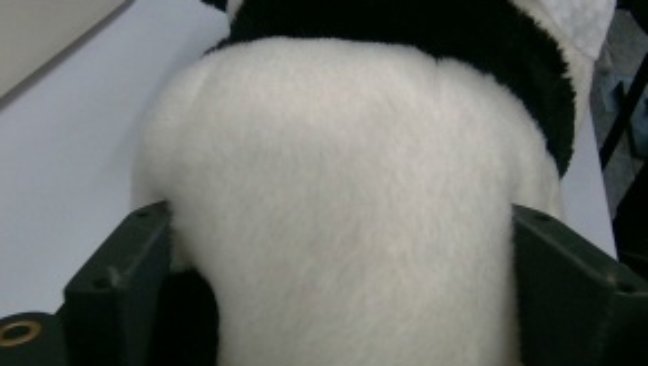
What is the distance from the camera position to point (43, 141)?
0.796 feet

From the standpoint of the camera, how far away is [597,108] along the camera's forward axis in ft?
4.768

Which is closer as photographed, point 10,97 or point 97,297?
point 97,297

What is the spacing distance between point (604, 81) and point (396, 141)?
1667mm

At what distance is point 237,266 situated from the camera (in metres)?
0.097

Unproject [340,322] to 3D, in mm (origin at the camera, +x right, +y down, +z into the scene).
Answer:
(3, 30, 103)

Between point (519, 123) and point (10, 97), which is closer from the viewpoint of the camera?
point (519, 123)

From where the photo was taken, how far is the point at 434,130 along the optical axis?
116 millimetres

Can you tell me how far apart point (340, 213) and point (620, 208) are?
0.511 metres

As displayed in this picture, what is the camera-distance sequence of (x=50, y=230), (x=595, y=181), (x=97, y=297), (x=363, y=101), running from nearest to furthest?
(x=97, y=297) < (x=363, y=101) < (x=50, y=230) < (x=595, y=181)

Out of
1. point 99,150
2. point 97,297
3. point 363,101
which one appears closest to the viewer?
point 97,297

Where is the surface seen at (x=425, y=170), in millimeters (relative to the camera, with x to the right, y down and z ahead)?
(23, -3, 112)

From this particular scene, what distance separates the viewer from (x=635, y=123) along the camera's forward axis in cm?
137.2

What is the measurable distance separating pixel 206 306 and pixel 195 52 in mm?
241

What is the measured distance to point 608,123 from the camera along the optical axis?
141.6 cm

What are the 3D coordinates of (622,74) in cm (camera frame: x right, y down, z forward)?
(91.5, -33.2, 155.8)

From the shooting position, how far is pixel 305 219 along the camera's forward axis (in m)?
0.108

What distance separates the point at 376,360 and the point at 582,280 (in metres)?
0.044

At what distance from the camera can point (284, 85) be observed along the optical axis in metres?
0.116

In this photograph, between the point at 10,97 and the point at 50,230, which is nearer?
the point at 50,230

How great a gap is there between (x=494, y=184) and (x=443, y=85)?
29 mm

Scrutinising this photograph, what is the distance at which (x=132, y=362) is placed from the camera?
2.74 inches

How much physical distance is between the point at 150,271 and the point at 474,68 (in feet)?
0.319
